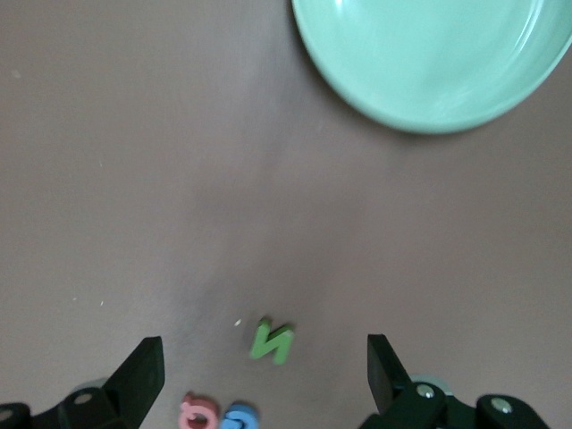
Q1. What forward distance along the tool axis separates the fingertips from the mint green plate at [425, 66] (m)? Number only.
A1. 0.100

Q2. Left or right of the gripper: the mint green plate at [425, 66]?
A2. right

